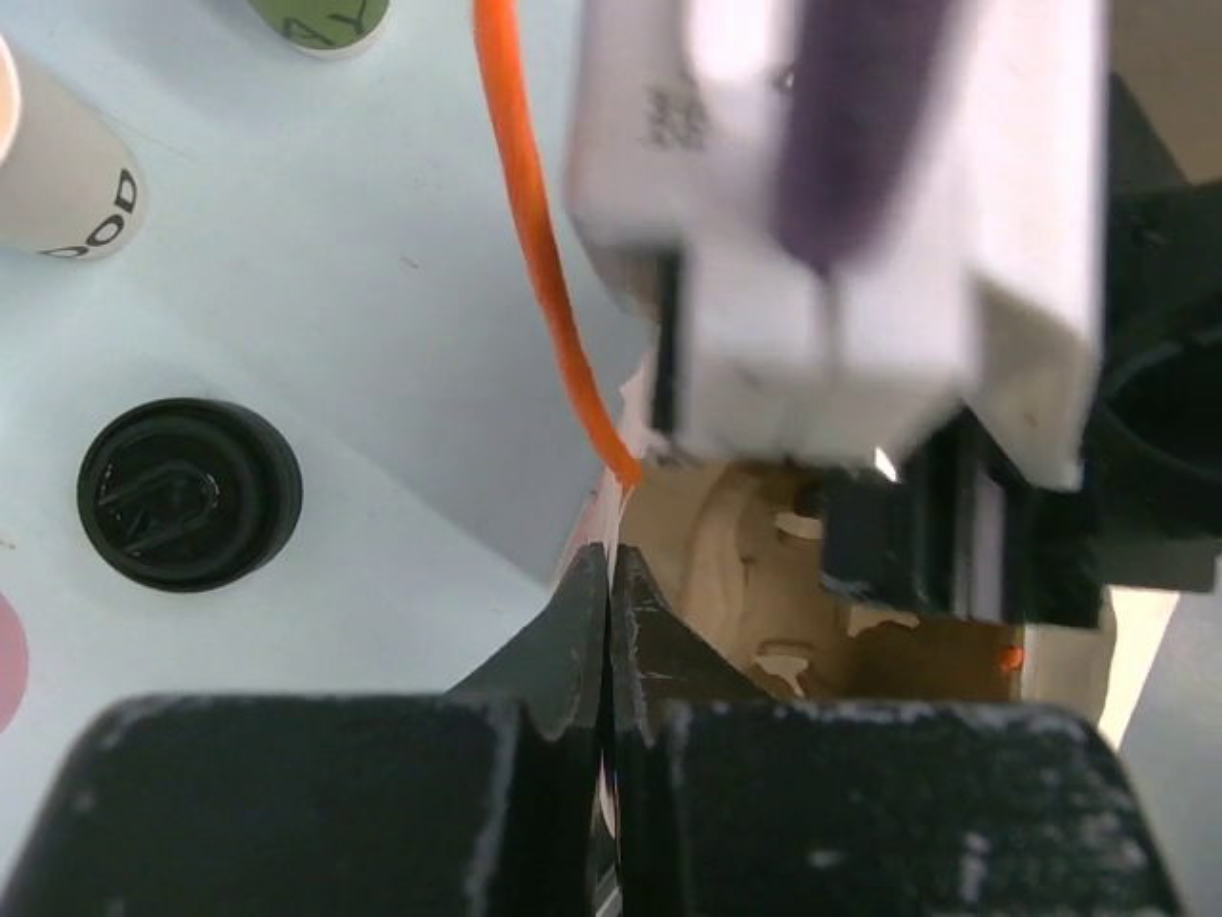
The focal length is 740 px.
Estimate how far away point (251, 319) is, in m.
0.361
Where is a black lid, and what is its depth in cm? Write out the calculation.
Location: (188, 488)
Edges: (189, 400), (189, 591)
Span in pixels = 591 − 400 = 191 px
Real span ≈ 8.5 cm
Depth = focal length × real span / span in pixels = 740 × 8.5 / 191 = 32.9 cm
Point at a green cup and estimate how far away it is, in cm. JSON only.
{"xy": [316, 29], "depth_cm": 33.1}
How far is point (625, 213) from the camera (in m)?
0.058
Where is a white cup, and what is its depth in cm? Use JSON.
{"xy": [73, 199], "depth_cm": 30.0}
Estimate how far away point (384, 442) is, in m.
0.369
